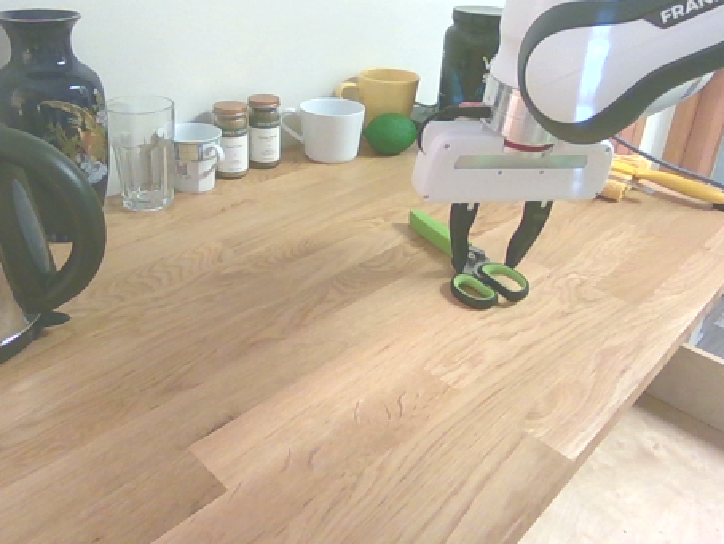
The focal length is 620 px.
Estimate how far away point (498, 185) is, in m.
0.612
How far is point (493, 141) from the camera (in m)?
0.584
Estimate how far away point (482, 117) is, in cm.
58.3
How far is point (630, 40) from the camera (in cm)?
39.0
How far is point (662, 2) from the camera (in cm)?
37.5
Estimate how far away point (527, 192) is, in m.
0.623
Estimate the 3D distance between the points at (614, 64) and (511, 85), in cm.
16.0
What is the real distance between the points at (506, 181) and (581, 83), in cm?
20.8
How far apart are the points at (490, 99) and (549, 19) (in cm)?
14.7
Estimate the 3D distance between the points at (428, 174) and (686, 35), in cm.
26.2
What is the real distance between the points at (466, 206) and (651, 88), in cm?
25.6
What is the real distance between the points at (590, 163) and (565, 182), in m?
0.031
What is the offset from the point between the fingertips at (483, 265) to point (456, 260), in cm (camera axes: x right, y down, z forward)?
-3.5, -0.8, -2.5
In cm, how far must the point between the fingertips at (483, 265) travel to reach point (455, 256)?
4.9
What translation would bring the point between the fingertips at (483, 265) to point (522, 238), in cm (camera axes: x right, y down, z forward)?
3.7, -3.2, -2.0
